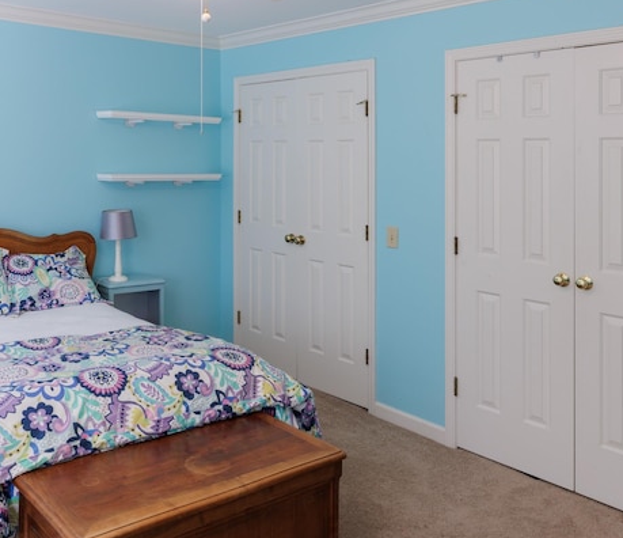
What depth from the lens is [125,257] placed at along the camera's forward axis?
15.7 feet

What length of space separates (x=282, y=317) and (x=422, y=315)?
124cm

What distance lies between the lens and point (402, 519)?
2.96 m

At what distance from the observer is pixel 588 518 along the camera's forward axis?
9.63ft

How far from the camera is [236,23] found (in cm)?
447

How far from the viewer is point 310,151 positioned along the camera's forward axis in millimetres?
4470

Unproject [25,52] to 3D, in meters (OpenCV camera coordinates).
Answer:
(-1.65, -1.25, 4.30)

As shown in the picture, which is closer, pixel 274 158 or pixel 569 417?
pixel 569 417

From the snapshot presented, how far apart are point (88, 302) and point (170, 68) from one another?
1.71m

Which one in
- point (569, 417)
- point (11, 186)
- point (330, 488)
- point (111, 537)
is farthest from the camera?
point (11, 186)

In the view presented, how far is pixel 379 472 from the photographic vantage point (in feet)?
11.2

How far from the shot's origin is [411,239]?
3.87 meters

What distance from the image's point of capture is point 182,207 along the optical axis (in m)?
5.02

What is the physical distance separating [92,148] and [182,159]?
620 mm

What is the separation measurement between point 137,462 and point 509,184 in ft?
6.72

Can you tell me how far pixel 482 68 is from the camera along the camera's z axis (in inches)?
135

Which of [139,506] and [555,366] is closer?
[139,506]

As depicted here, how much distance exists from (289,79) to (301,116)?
10.2 inches

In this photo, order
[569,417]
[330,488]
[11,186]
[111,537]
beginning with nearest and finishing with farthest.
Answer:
1. [111,537]
2. [330,488]
3. [569,417]
4. [11,186]

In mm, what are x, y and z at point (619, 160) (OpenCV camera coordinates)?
(1273, -447, 2917)

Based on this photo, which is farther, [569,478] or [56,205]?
[56,205]

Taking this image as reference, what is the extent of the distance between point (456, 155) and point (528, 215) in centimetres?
52

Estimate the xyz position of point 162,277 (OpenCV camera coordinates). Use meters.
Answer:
(-1.00, 0.06, 4.95)
